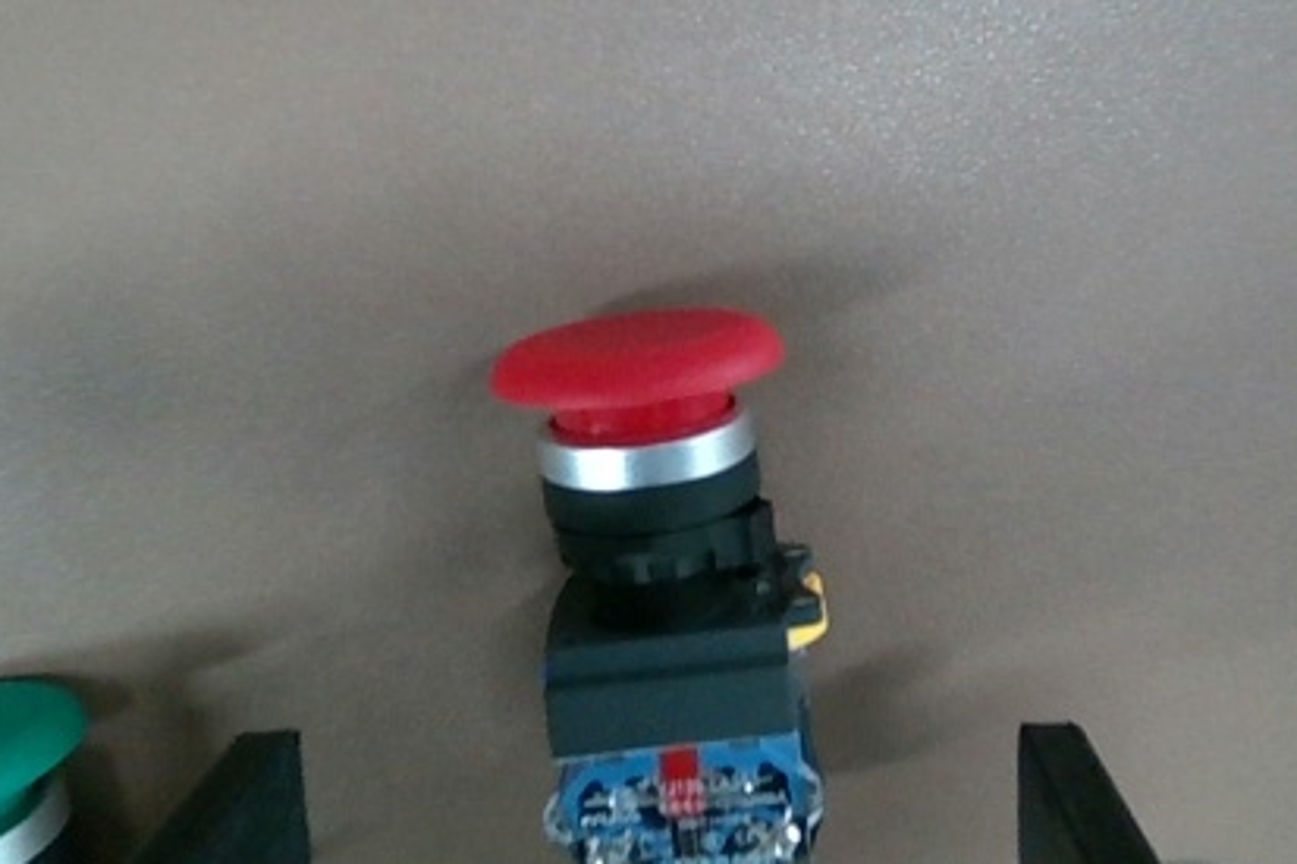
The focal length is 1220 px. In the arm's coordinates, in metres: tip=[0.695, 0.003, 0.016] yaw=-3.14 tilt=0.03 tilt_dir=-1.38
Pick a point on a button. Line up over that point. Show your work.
Button: pixel (657, 585)
Spot straight below the gripper: (663, 741)
Gap right in the picture ≈ 0.000 m
Gap up in the picture ≈ 0.020 m
Picture right, in the arm's axes = (cos(yaw), sin(yaw)) = (cos(-3.14), sin(-3.14)) = (-1.000, -0.002)
Picture up, in the arm's axes = (-sin(yaw), cos(yaw)) = (0.002, -1.000)
Move = gap right × picture right + gap up × picture up = 0.000 × (-1.000, -0.002) + 0.020 × (0.002, -1.000) = (0.000, -0.020) m
New position = tip + move = (0.695, 0.003) + (0.000, -0.020) = (0.695, -0.017) m
Length of the move = √(0.000² + (-0.020)²) = 0.02000 m
Lined up to begin with (within 0.02 m)? 0.02000 ≥ 0.02, so no
